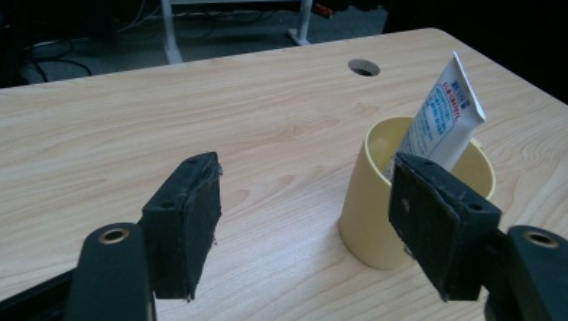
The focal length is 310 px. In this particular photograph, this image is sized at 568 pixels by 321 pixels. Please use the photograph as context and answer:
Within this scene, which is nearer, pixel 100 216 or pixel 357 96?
pixel 100 216

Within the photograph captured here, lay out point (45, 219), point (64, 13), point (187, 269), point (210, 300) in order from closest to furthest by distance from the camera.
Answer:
1. point (187, 269)
2. point (210, 300)
3. point (45, 219)
4. point (64, 13)

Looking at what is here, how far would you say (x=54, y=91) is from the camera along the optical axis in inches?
13.99

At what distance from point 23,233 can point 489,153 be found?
1.555ft

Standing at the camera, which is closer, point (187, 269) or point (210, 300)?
point (187, 269)

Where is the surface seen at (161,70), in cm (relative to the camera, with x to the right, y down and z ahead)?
(-16.3, -12.0, 41.1)

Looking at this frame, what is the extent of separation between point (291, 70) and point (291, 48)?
0.063 metres

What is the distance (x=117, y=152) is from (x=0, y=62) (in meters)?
1.376

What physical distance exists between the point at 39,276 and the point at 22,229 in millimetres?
48

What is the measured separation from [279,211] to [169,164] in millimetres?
119

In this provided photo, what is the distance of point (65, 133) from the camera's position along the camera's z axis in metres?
0.316

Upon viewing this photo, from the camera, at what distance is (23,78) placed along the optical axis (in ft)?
4.249

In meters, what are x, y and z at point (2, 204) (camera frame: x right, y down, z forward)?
(-0.235, 0.037, 0.254)

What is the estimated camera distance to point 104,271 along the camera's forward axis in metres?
0.055

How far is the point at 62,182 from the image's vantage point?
27.6 centimetres

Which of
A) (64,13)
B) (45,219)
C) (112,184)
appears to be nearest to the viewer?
(45,219)

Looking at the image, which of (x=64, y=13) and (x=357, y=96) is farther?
(x=64, y=13)

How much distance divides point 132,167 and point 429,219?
0.284 m

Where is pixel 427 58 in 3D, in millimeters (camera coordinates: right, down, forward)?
(239, -170, 526)

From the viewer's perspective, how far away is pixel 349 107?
0.406m

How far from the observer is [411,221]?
9.1 cm

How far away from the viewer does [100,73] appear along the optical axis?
1409 millimetres

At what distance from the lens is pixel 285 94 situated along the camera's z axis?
0.408 metres
